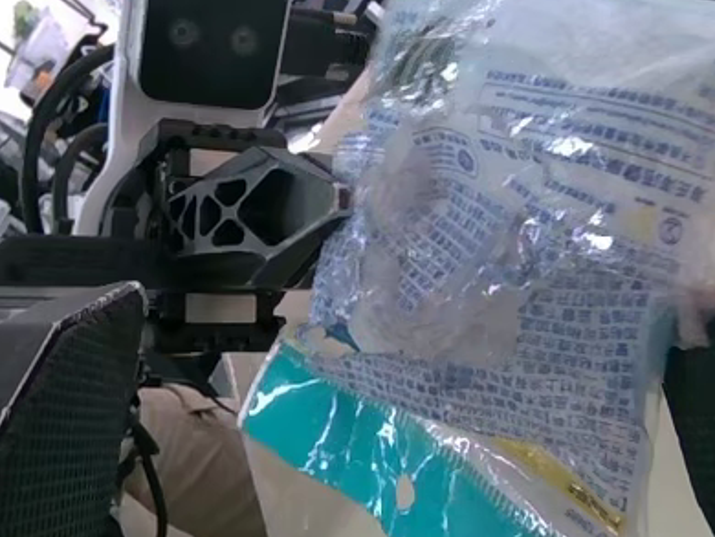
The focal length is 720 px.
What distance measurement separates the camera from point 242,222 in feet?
0.496

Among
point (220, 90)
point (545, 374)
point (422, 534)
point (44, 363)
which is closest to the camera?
point (44, 363)

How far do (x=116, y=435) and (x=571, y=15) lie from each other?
84mm

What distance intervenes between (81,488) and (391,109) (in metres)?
0.076

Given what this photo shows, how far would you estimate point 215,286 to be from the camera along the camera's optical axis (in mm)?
174

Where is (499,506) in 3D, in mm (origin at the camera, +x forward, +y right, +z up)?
(120, 23, -40)

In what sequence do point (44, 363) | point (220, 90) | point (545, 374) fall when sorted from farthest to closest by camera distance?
point (220, 90) > point (545, 374) > point (44, 363)

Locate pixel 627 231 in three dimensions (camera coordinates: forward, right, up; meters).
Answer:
(0.088, 0.033, 0.004)

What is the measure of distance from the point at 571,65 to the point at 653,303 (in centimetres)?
3.4

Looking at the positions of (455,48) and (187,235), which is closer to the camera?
(455,48)

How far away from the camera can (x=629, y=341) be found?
3.53 inches

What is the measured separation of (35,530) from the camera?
65 millimetres

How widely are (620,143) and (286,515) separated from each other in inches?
13.08

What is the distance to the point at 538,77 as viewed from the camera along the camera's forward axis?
10.0 cm

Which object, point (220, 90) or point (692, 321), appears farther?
point (220, 90)

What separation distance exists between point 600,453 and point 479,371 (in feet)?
0.063

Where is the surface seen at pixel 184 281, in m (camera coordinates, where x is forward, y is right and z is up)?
(0.180, -0.044, -0.003)

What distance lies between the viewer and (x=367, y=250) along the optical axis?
0.387 feet

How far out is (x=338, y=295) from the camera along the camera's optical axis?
0.122m

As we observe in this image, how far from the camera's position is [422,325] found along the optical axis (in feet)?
0.357

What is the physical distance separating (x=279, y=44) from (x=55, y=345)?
0.513 ft

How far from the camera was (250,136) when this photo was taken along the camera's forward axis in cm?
20.0
